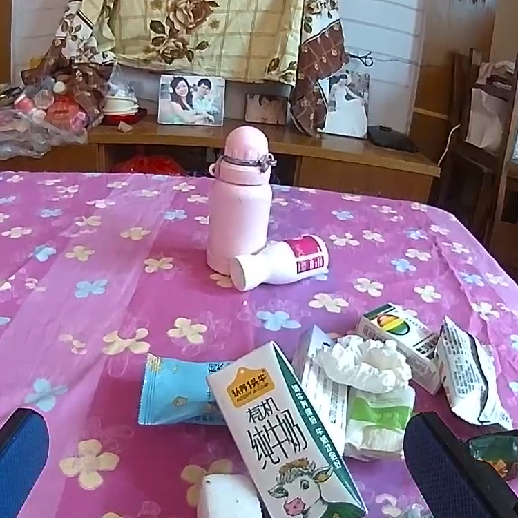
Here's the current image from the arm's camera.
1. The small white bottle at (291, 261): which way does the blue wrapper have to move to get there, right or left?
a. left
b. right
b
2. Would a 4 centimetres gap between the fingers be wide enough for the pink bottle at (237, 202)?
a. Yes
b. No
b
3. To get to the milk carton at (307, 488) in this view, which way must the blue wrapper slide, left or right?
a. right
b. left
a
4. Does the small white bottle at (291, 261) have a width above 3 centimetres?
a. Yes
b. No
a
5. Compared with the milk carton at (307, 488), is the pink bottle at (237, 202) farther from the camera or closer to it?
a. closer
b. farther
b
6. Which is it for the pink bottle at (237, 202) to reach the white sponge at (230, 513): farther from the camera, or closer to it?
a. closer
b. farther
a
